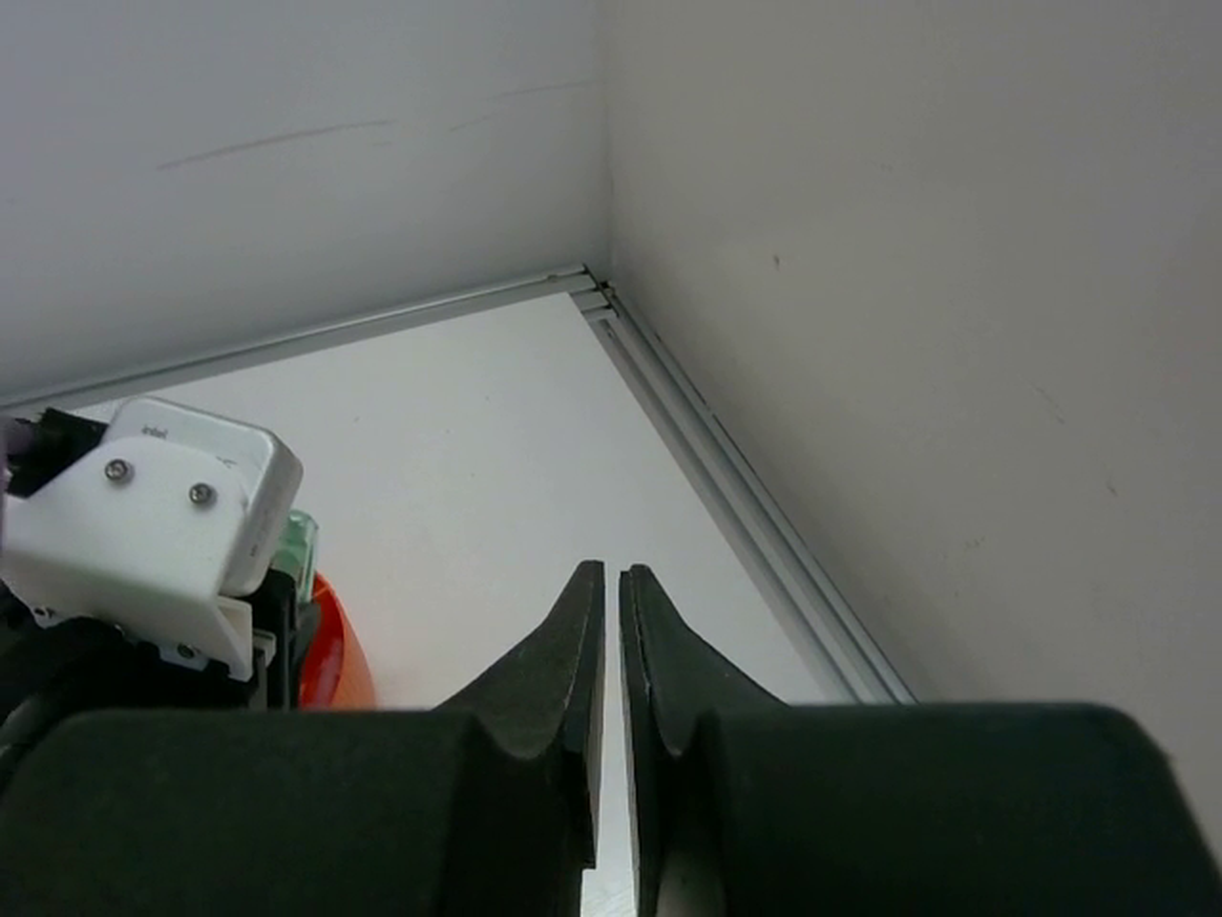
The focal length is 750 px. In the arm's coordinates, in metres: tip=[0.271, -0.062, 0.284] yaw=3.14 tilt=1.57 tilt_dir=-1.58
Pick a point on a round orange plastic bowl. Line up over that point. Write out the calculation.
Round orange plastic bowl: at (337, 682)
Where the gripper would land: (605, 905)
Offset right in the image ≈ -0.129 m
Offset up in the image ≈ 0.078 m
Image right, in the arm's axes = (cos(yaw), sin(yaw)) = (cos(3.14), sin(3.14)) = (-1.000, 0.002)
Image up, in the arm's axes = (-sin(yaw), cos(yaw)) = (-0.002, -1.000)
Move = offset right * image right + offset up * image up = -0.129 * (-1.000, 0.002) + 0.078 * (-0.002, -1.000) = (0.129, -0.078) m
Target = tip + move = (0.271, -0.062) + (0.129, -0.078) = (0.400, -0.140) m
Length of the move = sqrt(0.129^2 + (-0.078)^2) = 0.151 m
Lined up to begin with (within 0.02 m)? 0.151 >= 0.02, so no
